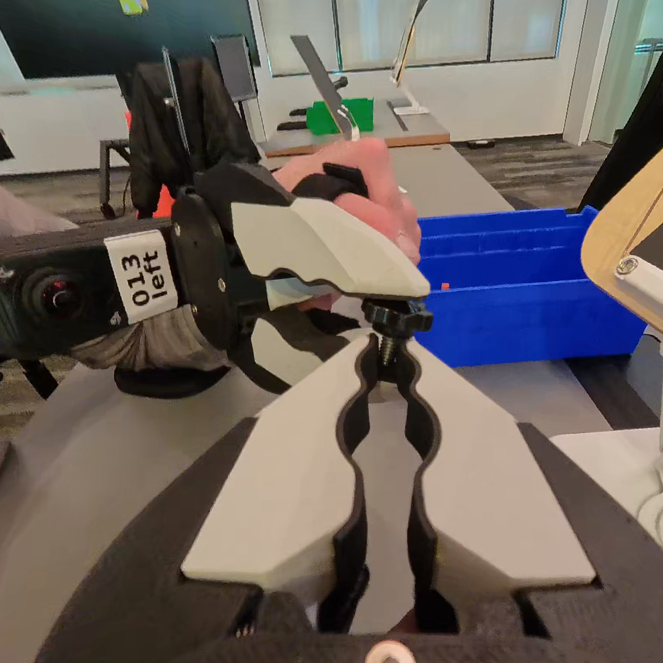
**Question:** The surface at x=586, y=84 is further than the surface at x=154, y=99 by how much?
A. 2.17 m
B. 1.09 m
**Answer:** A. 2.17 m

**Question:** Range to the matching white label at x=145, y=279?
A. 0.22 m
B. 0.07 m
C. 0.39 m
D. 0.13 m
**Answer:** A. 0.22 m

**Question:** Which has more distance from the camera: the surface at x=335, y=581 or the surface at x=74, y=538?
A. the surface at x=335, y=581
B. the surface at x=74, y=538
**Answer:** B. the surface at x=74, y=538

